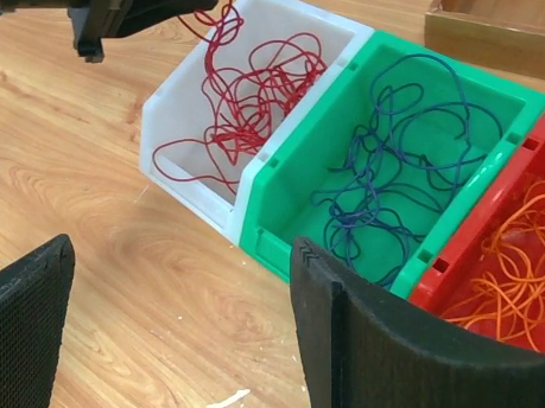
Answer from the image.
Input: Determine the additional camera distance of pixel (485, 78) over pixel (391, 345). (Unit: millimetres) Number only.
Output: 260
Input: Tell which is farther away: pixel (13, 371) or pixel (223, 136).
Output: pixel (223, 136)
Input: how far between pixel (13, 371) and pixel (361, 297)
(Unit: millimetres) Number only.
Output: 69
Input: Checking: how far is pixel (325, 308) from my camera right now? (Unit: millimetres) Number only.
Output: 109
